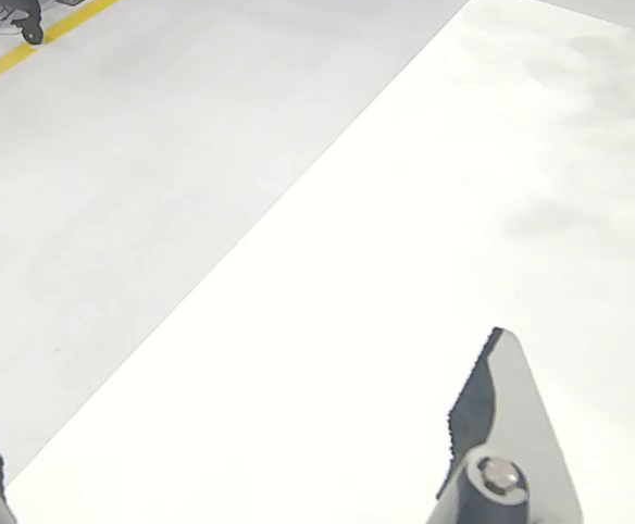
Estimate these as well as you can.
Length of the straight line joining point (133,89) and point (201,266)?
(A) 0.78 m
(B) 0.41 m
(A)
Okay, point (201,266) versus point (133,89): which one's closer to the camera?
(A) point (133,89)
(B) point (201,266)
(B)
How far is point (185,169) to point (38,30)?
(A) 3.53 m
(B) 6.87 m
(C) 0.93 m
(D) 1.82 m
(C)
For this image, determine the depth of point (38,30).
(A) 0.97 m
(B) 3.20 m
(C) 1.76 m
(C)
